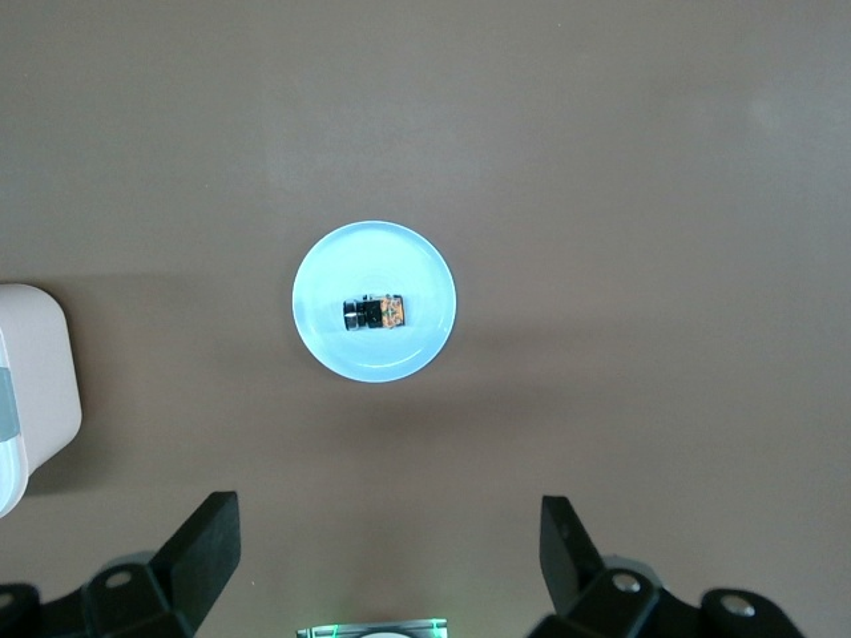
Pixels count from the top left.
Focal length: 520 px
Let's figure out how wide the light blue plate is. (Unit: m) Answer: 0.184 metres
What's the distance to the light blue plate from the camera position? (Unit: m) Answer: 0.586 metres
